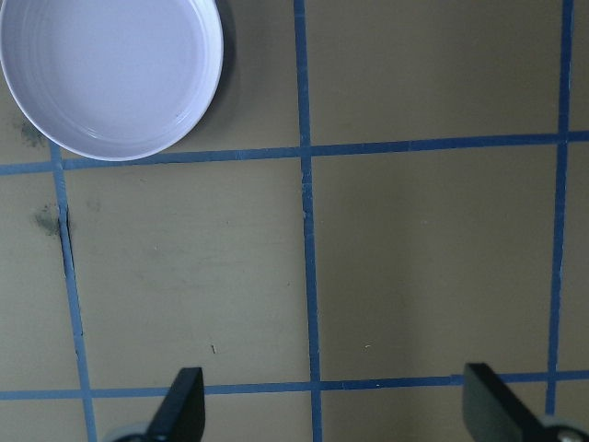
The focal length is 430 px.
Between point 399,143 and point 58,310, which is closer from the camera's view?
point 399,143

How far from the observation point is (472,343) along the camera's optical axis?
1.400ft

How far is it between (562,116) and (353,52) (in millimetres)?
203

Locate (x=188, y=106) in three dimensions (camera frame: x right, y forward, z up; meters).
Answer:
(-0.102, 0.391, 0.103)

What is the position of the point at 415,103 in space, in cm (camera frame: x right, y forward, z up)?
(10.7, 39.5, 10.7)

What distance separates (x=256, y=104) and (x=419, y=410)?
0.348 meters

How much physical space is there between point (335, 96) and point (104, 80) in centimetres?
21.5

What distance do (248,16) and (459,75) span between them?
7.92 inches

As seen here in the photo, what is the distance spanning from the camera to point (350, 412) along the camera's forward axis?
17.35 inches

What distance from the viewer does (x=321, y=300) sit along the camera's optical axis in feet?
1.391

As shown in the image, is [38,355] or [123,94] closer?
[123,94]

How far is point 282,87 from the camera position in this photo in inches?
15.57

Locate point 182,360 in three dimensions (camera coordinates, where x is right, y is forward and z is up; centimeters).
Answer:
(-12.0, 43.7, -14.6)

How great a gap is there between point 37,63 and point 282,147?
9.31 inches

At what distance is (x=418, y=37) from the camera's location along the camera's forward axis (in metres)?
0.386

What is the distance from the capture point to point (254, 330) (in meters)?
0.430

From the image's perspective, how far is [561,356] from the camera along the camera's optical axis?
42.7cm

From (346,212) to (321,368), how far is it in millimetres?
163

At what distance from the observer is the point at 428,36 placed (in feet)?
1.267

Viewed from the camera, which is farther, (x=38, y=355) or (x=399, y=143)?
(x=38, y=355)

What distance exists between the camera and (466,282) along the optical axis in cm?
41.8
